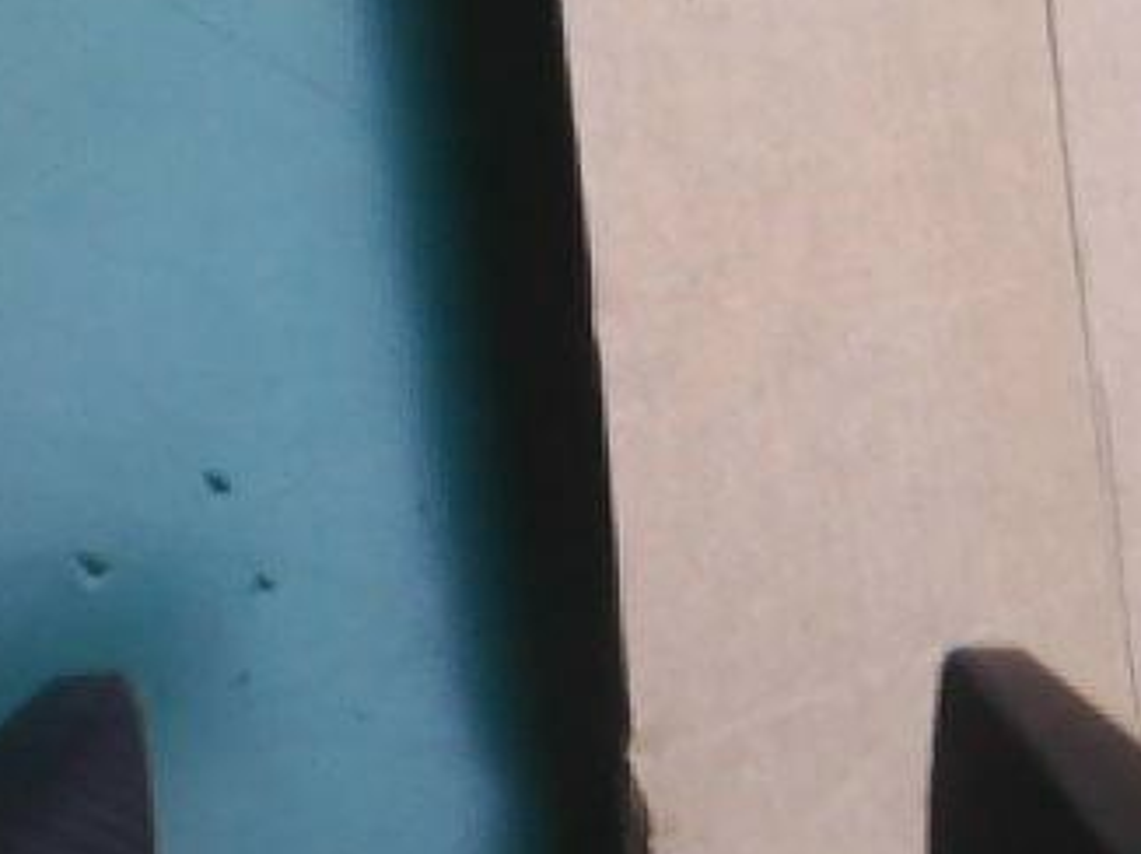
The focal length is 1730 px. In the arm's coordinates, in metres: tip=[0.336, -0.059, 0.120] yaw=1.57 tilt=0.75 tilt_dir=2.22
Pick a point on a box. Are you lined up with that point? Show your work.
Box: at (992, 106)
Where the gripper would land if lowered straight down: (241, 711)
Error right in the picture ≈ 0.110 m
Error up in the picture ≈ 0.066 m
Picture right, in the arm's axes = (cos(yaw), sin(yaw)) = (cos(1.57), sin(1.57)) = (0.001, 1.000)
Picture up, in the arm's axes = (-sin(yaw), cos(yaw)) = (-1.000, 0.001)
Move = error right × picture right + error up × picture up = 0.110 × (0.001, 1.000) + 0.066 × (-1.000, 0.001) = (-0.066, 0.110) m
Goal = tip + move = (0.336, -0.059) + (-0.066, 0.110) = (0.270, 0.051) m
Length of the move = √((-0.066)² + 0.110²) = 0.128 m
Lined up (within 0.02 m)? 0.128 ≥ 0.02, so no
